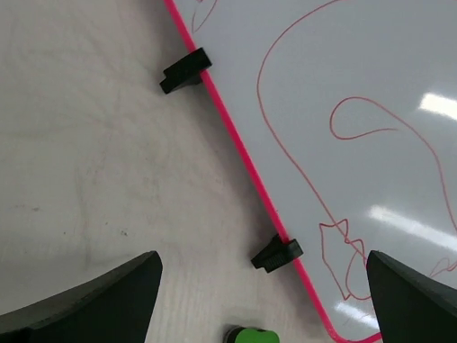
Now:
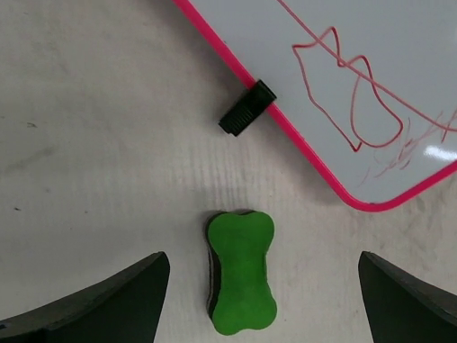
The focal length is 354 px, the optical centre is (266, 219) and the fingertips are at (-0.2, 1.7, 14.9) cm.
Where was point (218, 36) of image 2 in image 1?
[273, 205]
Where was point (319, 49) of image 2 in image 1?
[335, 230]
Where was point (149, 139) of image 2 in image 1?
[201, 261]
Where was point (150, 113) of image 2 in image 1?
[206, 242]
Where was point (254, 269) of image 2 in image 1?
out of view
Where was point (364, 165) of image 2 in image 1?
[349, 310]
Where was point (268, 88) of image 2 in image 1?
[299, 246]
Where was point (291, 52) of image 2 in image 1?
[317, 227]
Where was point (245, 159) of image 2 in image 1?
[260, 288]
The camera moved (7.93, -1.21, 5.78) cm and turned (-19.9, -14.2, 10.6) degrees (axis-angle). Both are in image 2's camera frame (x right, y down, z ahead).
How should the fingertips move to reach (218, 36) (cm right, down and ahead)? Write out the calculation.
Match in image 1: (273, 205)
Lens distortion: small
Without the rotation = (273, 205) rotated by (19.9, 14.2, -10.6) degrees = (352, 62)
Parallax in x = 352 - 218 = 134 px
Pixels from centre = 352 - 266 = 86 px
Depth = (focal length * move right - pixels from centre * move ahead) / parallax = (354 * 7.93 - 86 * 5.78) / 134 = (2807.22 - 497.08) / 134 = 2310.14 / 134 = 17.2 cm
Right of the camera = (x - centre x) * depth / focal length = (218 - 266) * 17.2 / 354 = -2.3 cm
Down from the camera = (y - centre y) * depth / focal length = (36 - 219) * 17.2 / 354 = -8.9 cm
From the fingertips = (right, down, depth) - fingertips = (-2.3, -8.9, 17.2) - (-0.2, 1.7, 14.9) = (-2.1, -10.6, 2.3) cm
Between the fingers? no
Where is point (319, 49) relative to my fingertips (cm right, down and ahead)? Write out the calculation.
Match in image 1: (335, 230)
Lens distortion: small
Without the rotation = (335, 230) rotated by (19.9, 14.2, -10.6) degrees = (429, 74)
Parallax in x = 429 - 319 = 110 px
Pixels from centre = 429 - 266 = 163 px
Depth = (focal length * move right - pixels from centre * move ahead) / parallax = (354 * 7.93 - 163 * 5.78) / 110 = (2807.22 - 942.14) / 110 = 1865.08 / 110 = 17.0 cm
Right of the camera = (x - centre x) * depth / focal length = (319 - 266) * 17.0 / 354 = 2.5 cm
Down from the camera = (y - centre y) * depth / focal length = (49 - 219) * 17.0 / 354 = -8.2 cm
From the fingertips = (right, down, depth) - fingertips = (2.5, -8.2, 17.0) - (-0.2, 1.7, 14.9) = (2.7, -9.9, 2.1) cm
Between the fingers? no
